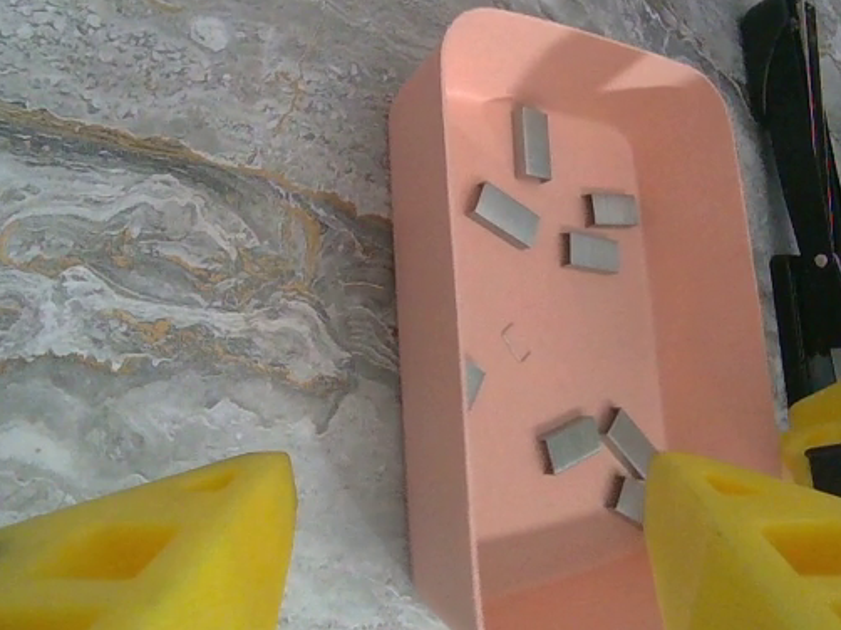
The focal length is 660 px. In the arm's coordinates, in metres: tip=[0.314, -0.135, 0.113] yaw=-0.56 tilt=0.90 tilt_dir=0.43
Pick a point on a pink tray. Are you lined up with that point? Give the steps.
Pink tray: at (521, 555)
Going straight down, the gripper lands at: (257, 459)
Gap right in the picture: about 0.088 m
Gap up in the picture: about -0.032 m
Picture right, in the arm's axes = (cos(yaw), sin(yaw)) = (cos(-0.56), sin(-0.56)) = (0.847, -0.531)
Picture up, in the arm's axes = (-sin(yaw), cos(yaw)) = (0.531, 0.847)
Move = gap right * picture right + gap up * picture up = 0.088 * (0.847, -0.531) + (-0.032) * (0.531, 0.847) = (0.058, -0.074) m
New position = tip + move = (0.314, -0.135) + (0.058, -0.074) = (0.372, -0.209) m
Distance to move = sqrt(0.058^2 + (-0.074)^2) = 0.094 m
Lined up (within 0.02 m)? 0.094 >= 0.02, so no
